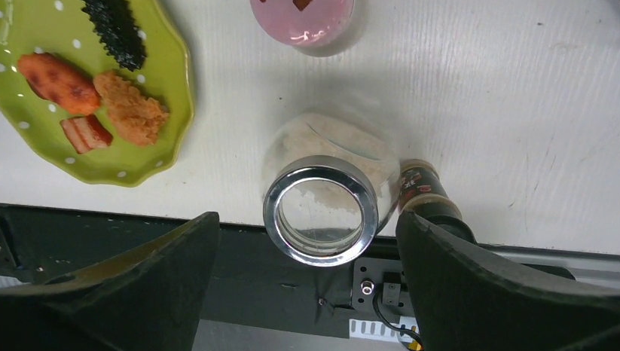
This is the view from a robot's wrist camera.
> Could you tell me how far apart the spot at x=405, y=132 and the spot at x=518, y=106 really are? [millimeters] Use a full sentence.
Between the spot at x=405, y=132 and the spot at x=518, y=106, the distance is 86 millimeters.
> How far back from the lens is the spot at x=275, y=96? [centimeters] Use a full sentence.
The depth of the spot at x=275, y=96 is 27.4 centimeters.
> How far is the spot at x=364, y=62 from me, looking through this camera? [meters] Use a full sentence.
The distance from the camera to the spot at x=364, y=62 is 0.253 meters.
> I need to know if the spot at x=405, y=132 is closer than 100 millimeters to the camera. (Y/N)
N.
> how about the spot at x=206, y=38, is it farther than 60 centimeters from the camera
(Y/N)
N.
